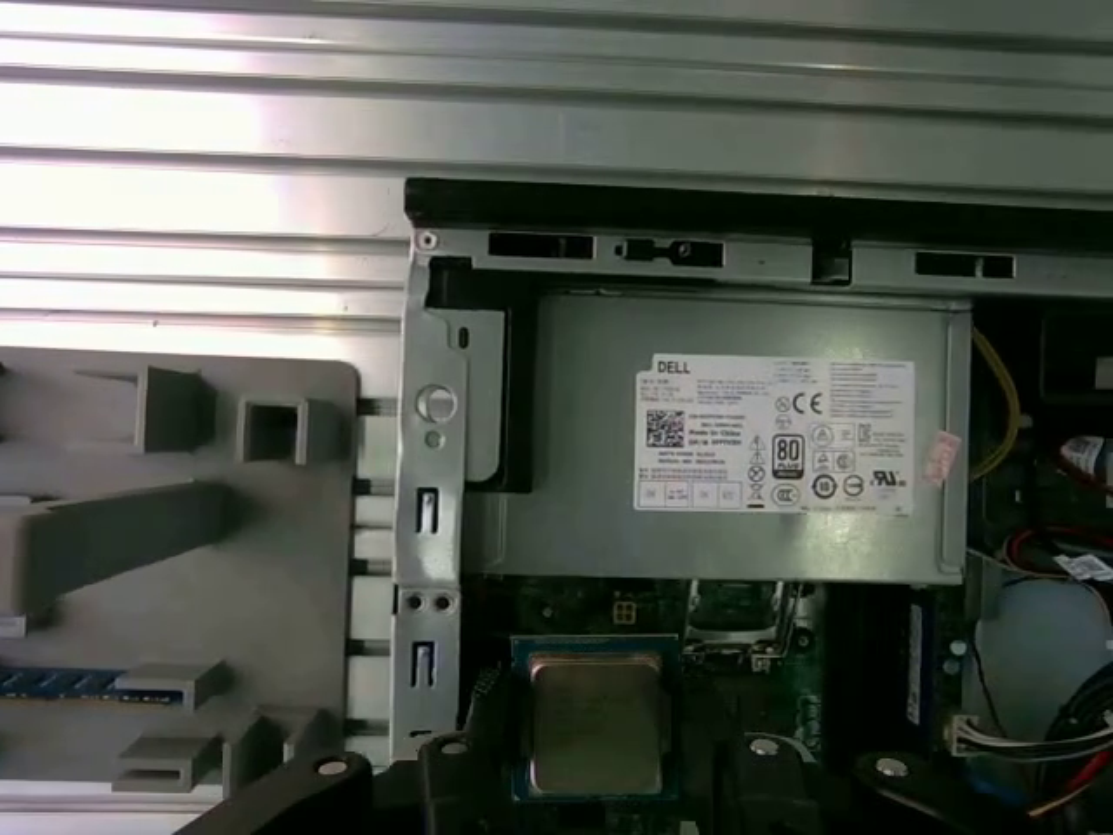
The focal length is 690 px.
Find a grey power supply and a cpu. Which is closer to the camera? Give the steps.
Grey power supply: pixel (746, 437), depth ≈ 18.7 cm
Cpu: pixel (595, 722), depth ≈ 15.0 cm
Depths: 15.0 < 18.7
Closer to the camera: cpu
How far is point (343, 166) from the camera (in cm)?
34.0
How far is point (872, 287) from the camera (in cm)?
18.0
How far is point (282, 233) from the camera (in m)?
0.339
